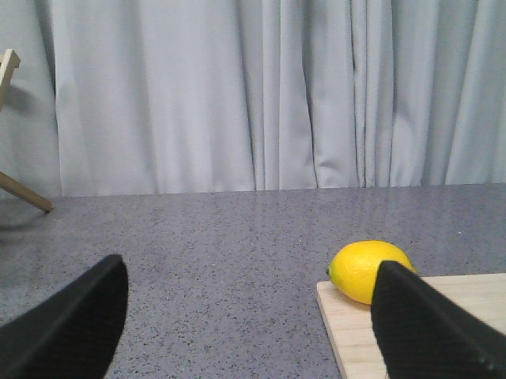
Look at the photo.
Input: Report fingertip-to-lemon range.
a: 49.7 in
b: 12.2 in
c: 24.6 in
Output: b
